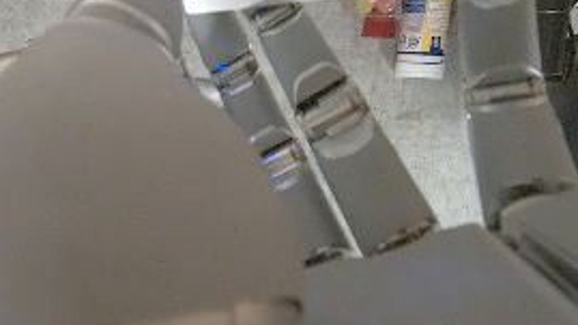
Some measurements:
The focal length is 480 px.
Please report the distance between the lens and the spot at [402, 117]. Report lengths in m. The depth is 1.298 metres.
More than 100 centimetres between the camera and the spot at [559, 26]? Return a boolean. false
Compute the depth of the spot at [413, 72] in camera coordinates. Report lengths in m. The depth is 1.175 metres.
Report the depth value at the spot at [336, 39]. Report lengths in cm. I'd say 111.0 centimetres.
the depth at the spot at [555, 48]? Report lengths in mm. I'd say 595 millimetres.
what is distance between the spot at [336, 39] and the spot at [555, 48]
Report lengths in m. About 0.566 metres, straight-line.
